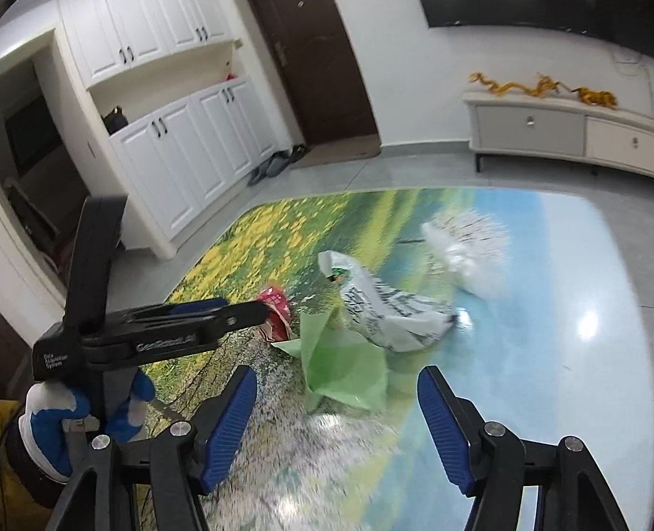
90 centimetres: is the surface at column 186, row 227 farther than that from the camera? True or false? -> true
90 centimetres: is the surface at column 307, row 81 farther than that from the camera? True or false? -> true
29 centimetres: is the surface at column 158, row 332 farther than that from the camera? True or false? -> false
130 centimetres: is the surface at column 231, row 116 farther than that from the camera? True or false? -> true
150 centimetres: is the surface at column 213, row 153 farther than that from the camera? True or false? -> true
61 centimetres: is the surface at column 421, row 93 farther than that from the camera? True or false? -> true
